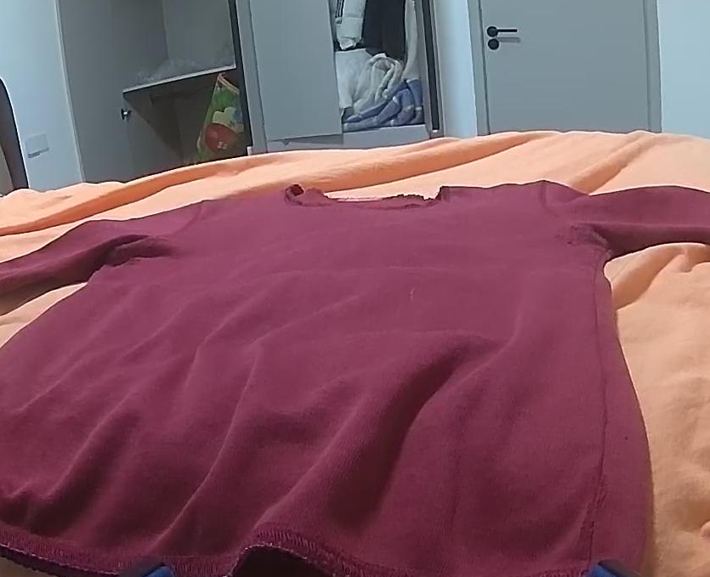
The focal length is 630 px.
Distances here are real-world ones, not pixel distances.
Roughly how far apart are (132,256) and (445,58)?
2.82 m

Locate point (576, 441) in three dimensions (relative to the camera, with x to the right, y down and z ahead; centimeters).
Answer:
(5.7, 3.8, 15.3)

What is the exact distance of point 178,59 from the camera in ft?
11.90

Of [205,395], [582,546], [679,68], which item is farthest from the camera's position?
[679,68]

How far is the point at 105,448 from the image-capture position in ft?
0.56

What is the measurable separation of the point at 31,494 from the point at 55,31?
10.460ft

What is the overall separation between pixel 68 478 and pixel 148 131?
3657mm

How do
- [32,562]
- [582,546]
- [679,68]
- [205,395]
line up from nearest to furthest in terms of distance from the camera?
[582,546], [32,562], [205,395], [679,68]

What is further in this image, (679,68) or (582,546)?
(679,68)

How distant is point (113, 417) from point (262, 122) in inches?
119.25

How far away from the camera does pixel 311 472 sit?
0.494ft

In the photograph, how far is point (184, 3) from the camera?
3502 millimetres

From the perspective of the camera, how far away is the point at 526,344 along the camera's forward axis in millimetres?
190

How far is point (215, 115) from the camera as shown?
3.24 m

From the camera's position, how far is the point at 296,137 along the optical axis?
122.95 inches

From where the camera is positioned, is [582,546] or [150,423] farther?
[150,423]

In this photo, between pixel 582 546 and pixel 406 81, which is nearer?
pixel 582 546

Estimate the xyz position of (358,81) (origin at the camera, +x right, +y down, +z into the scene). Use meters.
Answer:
(0.009, -1.022, 3.015)

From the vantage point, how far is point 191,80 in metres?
3.38

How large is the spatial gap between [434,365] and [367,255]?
87 mm

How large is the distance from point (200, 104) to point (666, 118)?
2580 mm

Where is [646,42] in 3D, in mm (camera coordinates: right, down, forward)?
(1332, -1226, 2641)

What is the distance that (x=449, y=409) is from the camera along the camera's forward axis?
0.17 metres
